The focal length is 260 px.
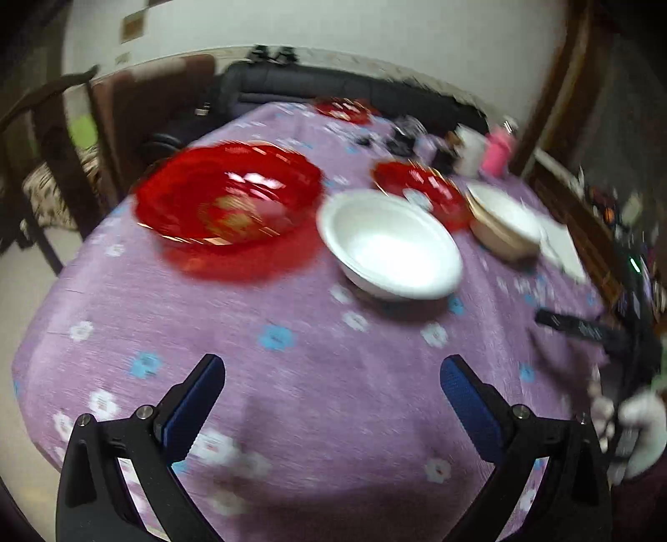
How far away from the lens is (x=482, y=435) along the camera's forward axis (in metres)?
0.064

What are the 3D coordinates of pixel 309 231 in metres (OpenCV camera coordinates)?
(-0.025, -0.053, 0.269)

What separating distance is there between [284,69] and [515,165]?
1661mm

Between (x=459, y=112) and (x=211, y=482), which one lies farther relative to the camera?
(x=459, y=112)

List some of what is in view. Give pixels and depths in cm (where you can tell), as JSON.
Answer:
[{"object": "smaller red plate", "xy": [421, 190], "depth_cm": 39.1}, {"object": "purple flowered tablecloth", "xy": [292, 375], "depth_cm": 16.5}, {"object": "cream bowl", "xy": [505, 223], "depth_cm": 27.5}, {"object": "large red glass plate", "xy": [227, 200]}, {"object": "white bowl", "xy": [390, 246], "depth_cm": 27.2}]

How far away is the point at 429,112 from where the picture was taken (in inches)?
49.64

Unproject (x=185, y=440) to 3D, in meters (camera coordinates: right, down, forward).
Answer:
(-0.051, 0.055, 0.065)

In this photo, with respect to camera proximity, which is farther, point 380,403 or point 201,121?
point 201,121

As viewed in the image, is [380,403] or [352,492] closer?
[352,492]

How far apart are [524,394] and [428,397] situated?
0.397 feet

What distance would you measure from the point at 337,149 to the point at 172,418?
1.584 feet

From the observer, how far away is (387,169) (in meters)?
0.382

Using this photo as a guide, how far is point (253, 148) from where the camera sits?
0.280 metres

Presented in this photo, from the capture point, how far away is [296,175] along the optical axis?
26.1 centimetres

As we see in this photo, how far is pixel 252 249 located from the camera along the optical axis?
23.4 centimetres

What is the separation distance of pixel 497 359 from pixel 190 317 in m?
0.278

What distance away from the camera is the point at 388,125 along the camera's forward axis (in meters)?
0.631

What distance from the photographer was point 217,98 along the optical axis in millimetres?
1185
